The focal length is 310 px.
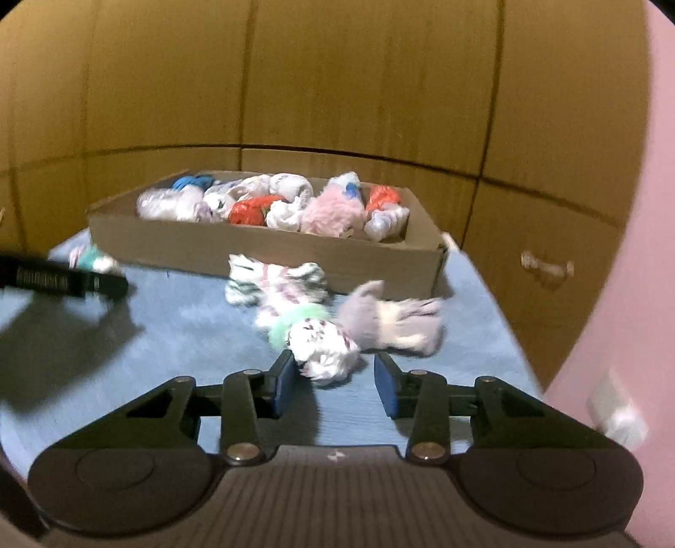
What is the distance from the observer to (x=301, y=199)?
1.118ft

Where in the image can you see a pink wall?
(625, 295)

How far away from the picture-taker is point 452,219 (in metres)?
0.42

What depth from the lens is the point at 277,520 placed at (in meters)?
0.04

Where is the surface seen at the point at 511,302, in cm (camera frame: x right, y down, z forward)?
(29.5, 3.3, 47.7)

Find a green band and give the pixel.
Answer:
(284, 326)

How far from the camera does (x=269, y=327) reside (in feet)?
0.59

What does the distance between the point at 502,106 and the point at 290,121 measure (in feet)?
0.94

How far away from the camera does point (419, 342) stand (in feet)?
0.59

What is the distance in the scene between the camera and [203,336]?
0.18 metres

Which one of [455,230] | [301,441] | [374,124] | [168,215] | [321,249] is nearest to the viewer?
[301,441]

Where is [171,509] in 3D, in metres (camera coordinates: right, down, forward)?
(-0.027, 0.037, 0.036)

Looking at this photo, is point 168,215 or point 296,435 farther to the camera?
point 168,215

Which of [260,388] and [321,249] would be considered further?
[321,249]

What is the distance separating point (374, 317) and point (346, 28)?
1.212 ft

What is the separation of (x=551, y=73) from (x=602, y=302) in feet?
1.38

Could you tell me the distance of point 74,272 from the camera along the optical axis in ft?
0.44

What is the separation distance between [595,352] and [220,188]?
2.291 feet

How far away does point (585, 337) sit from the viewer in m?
0.48
